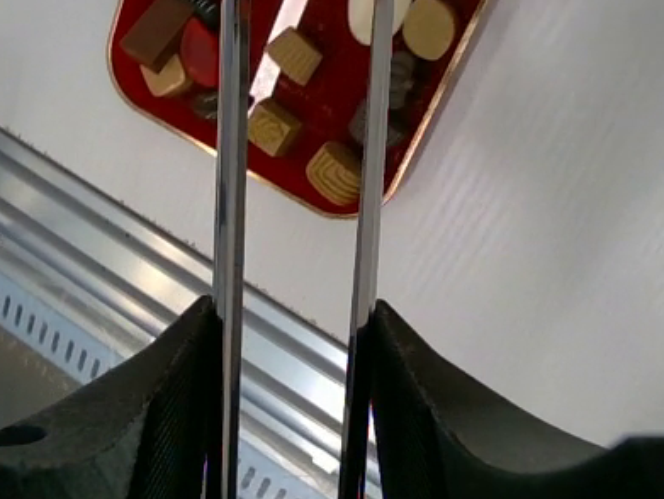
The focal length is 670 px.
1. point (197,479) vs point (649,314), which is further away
Point (649,314)
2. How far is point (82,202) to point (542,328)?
26.9 centimeters
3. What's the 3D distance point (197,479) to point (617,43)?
24.8 centimeters
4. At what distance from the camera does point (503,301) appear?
32.0 centimeters
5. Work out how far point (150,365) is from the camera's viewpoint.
9.9 centimeters
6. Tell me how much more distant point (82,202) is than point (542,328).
7.7 centimeters
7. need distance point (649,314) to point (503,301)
6.3 centimeters
